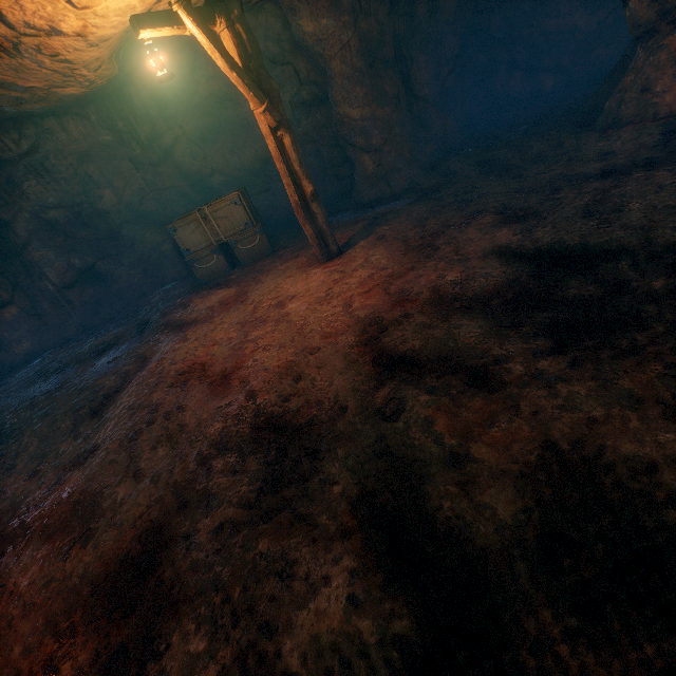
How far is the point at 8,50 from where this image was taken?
498 cm

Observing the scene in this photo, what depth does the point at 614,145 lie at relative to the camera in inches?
239

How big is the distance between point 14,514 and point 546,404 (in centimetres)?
564

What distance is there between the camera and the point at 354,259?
6.49 meters

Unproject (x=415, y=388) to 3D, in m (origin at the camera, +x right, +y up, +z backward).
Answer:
(0.72, -0.46, -3.13)

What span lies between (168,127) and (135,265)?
4.51m

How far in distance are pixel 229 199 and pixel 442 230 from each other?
5.48m

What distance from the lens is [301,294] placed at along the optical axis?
19.7 ft

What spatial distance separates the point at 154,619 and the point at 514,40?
18.6 m

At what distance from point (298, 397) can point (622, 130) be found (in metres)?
7.68

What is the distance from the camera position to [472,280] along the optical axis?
171 inches

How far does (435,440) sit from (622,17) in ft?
53.8

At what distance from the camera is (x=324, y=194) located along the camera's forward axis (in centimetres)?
1157

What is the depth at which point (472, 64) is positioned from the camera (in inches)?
541

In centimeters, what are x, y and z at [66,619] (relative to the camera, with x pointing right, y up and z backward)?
(-205, -212, -254)

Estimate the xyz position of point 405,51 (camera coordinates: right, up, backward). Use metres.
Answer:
(1.97, 8.44, -9.95)

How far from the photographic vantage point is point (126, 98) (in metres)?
9.41

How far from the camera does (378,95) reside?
28.7 ft

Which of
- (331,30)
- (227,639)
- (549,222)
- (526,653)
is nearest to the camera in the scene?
(526,653)

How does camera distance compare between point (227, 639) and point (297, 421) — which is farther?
point (297, 421)

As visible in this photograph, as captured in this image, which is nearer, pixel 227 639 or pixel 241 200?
pixel 227 639

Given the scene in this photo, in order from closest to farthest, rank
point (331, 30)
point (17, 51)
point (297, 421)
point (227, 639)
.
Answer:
point (227, 639) → point (297, 421) → point (17, 51) → point (331, 30)

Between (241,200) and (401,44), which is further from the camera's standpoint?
(401,44)
